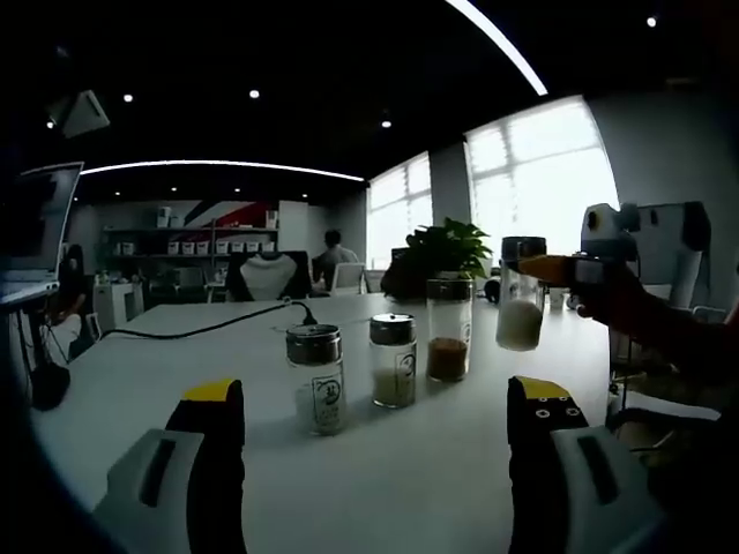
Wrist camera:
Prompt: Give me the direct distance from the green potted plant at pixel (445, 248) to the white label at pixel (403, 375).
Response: 85.5 centimeters.

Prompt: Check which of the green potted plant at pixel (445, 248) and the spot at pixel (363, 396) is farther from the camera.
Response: The green potted plant at pixel (445, 248).

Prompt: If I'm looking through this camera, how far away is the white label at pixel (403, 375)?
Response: 21.2 centimeters.

